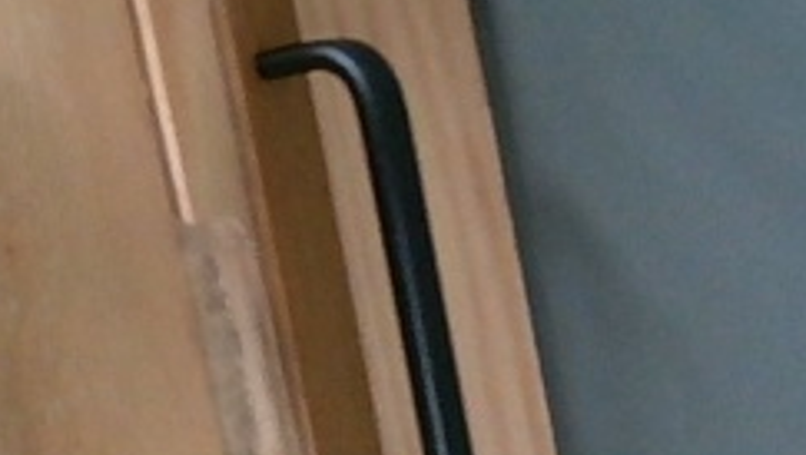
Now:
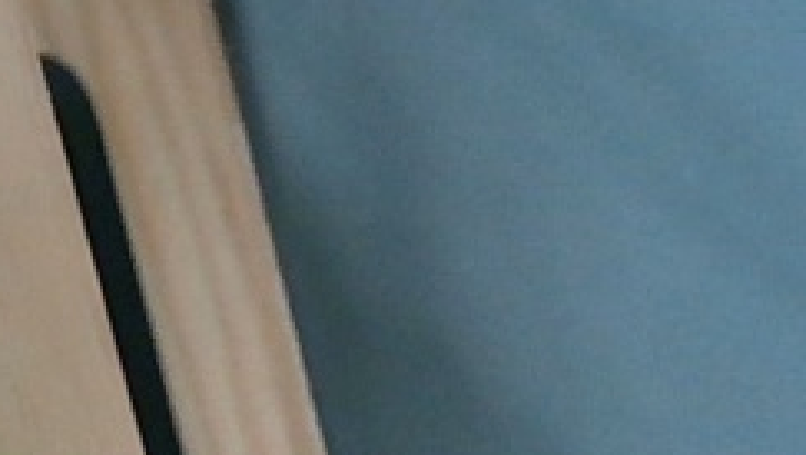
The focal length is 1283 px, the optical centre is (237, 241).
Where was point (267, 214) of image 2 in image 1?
[508, 197]
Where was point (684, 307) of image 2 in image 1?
out of view
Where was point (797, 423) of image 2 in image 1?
out of view
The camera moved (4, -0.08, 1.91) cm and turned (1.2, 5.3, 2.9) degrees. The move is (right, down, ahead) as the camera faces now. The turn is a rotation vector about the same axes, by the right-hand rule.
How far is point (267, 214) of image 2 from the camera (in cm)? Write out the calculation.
Match in image 1: (508, 197)
Lens distortion: small
Without the rotation = (508, 197) rotated by (-1.2, -5.3, -2.9) degrees = (384, 214)
Parallax in x = 384 - 267 = 117 px
Pixels from centre = 384 - 237 = 147 px
Depth = (focal length * move right - pixels from centre * move ahead) / parallax = (1283 * 4 - 147 * 1.91) / 117 = (5132 - 280.77) / 117 = 4851.23 / 117 = 41.5 cm
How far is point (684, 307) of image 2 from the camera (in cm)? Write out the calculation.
Match in image 1: out of view, so can't triangulate
Depth ~ 34.8 cm
